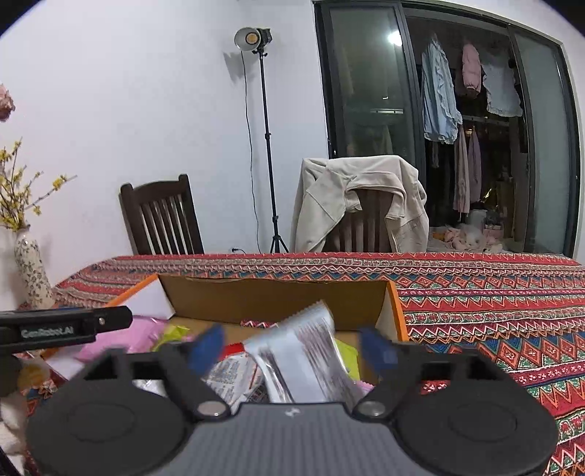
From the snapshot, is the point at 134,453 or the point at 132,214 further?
the point at 132,214

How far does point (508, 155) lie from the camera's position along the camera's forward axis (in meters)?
2.548

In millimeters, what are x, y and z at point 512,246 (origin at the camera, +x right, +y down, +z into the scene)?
(2539, -204, 2401)

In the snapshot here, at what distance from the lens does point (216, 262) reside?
611 millimetres

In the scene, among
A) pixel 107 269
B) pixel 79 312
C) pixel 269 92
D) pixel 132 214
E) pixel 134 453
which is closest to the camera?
pixel 134 453

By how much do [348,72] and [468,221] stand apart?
2.376 meters

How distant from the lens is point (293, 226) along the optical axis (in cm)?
119.3

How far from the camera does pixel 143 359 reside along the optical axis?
0.247 ft

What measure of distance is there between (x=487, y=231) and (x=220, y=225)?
3186 millimetres

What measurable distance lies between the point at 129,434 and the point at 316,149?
1.878 meters

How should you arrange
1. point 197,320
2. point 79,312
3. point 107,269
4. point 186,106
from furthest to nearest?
1. point 186,106
2. point 107,269
3. point 197,320
4. point 79,312

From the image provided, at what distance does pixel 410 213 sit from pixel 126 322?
1061mm

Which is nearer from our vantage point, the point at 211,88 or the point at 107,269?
the point at 107,269

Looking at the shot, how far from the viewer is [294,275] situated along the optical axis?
50.9 centimetres

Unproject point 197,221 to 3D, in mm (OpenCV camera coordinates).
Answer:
(-456, -205, 1230)

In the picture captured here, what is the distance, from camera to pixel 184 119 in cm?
109.2

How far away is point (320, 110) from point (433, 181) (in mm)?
1809

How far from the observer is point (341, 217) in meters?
1.080

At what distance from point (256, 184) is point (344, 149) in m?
0.670

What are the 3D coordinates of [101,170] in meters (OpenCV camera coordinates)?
(-0.632, -0.312, 0.696)

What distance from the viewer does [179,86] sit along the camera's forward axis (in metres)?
1.014

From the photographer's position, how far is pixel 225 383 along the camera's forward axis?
198mm

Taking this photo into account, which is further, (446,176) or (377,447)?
(446,176)
